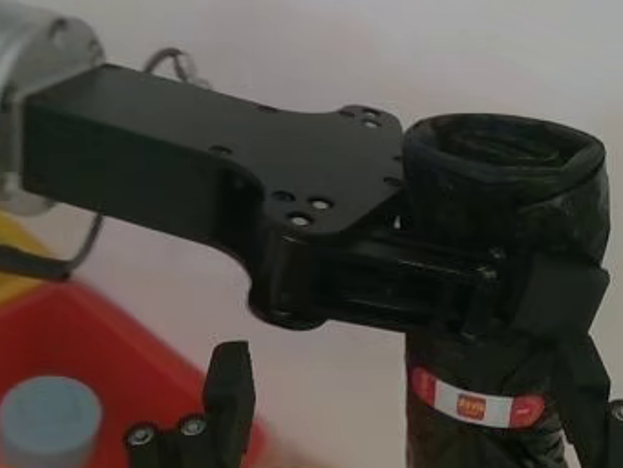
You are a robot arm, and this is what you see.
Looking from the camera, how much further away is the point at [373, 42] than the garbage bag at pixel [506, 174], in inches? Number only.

7.1

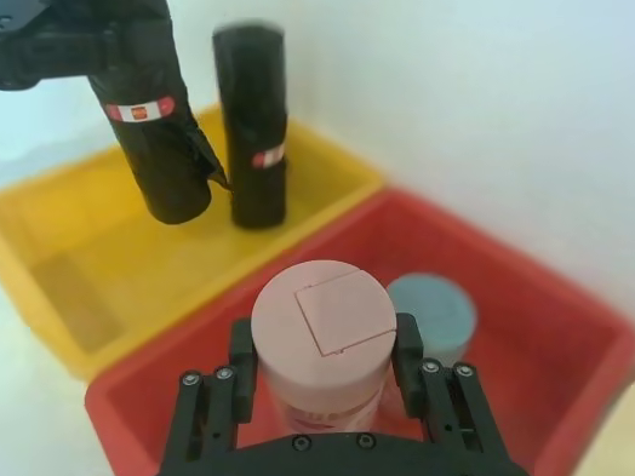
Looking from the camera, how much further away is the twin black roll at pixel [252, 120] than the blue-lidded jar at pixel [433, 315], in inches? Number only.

3.2

